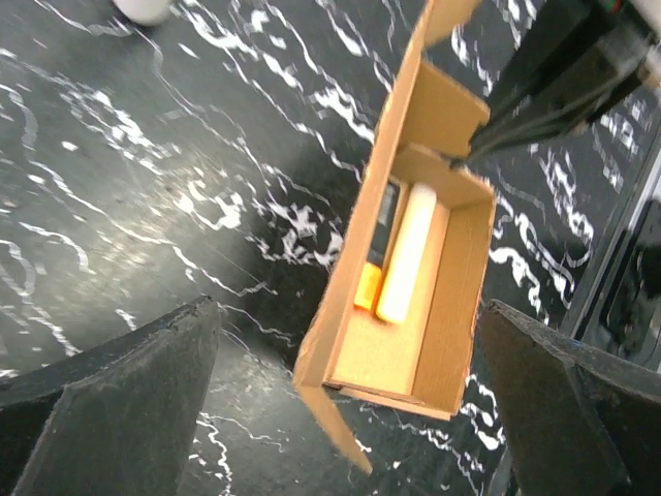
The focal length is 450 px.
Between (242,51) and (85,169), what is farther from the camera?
(242,51)

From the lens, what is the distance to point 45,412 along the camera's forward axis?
2.63 inches

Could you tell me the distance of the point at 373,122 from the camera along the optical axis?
37.4 centimetres

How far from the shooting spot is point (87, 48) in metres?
0.29

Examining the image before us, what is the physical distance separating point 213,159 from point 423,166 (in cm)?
15.8

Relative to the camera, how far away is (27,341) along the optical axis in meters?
0.25

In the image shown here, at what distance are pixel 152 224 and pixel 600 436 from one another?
0.896 ft

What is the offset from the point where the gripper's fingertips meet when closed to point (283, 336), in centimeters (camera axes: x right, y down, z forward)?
(-3.9, 4.3, 16.8)

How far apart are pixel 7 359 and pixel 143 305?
0.07 m

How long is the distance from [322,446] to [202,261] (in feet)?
0.51

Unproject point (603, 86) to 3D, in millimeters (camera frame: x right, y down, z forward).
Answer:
(146, -86, 229)

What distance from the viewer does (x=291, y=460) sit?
308 mm

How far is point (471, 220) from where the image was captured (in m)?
0.37

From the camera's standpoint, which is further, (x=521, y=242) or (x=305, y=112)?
(x=521, y=242)

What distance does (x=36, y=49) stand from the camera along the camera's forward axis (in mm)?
275

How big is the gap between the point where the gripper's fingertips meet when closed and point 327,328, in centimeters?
3.9

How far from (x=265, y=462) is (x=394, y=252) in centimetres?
17.7

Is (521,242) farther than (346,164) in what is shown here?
Yes

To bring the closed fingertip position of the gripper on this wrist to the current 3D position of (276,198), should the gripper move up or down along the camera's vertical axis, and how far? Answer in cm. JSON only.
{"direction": "up", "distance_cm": 5.5}

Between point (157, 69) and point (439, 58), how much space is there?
0.826 feet

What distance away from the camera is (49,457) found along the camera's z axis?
6.8 cm

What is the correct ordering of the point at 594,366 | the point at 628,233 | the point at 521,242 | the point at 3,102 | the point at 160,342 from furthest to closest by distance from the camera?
1. the point at 628,233
2. the point at 521,242
3. the point at 3,102
4. the point at 160,342
5. the point at 594,366

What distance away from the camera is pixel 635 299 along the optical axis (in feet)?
1.61

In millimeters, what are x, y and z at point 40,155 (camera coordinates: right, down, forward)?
(-169, -54, 269)

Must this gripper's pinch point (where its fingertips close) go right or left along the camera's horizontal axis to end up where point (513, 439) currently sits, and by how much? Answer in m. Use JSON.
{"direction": "right", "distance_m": 0.042}

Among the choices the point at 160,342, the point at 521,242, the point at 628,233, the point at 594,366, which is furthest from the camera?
the point at 628,233

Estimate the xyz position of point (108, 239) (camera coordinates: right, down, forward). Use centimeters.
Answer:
(-13.4, -0.5, 27.9)
